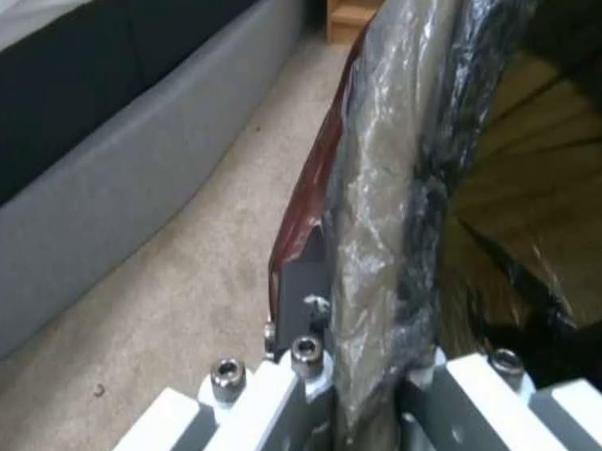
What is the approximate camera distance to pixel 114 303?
1.999 feet

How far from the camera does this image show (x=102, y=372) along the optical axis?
21.02 inches

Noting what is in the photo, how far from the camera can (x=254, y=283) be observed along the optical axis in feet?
2.048

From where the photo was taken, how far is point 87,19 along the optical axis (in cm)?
50.5

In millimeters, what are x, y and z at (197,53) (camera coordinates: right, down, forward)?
(-188, -233, 710)

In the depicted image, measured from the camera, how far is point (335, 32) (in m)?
1.184

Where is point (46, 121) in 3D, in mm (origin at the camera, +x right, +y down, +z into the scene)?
(-326, -101, 489)

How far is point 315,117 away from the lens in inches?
36.91

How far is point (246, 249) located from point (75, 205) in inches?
10.57

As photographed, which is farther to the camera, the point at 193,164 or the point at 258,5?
the point at 258,5

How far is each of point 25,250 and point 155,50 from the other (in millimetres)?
301

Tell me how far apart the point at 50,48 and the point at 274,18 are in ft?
1.970

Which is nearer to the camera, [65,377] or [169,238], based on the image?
[65,377]

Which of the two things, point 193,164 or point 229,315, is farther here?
point 193,164

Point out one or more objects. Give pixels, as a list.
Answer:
- bag-covered wall (383,221)

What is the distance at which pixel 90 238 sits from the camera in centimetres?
59.1

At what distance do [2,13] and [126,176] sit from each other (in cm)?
24.0

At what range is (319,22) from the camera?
124.7cm
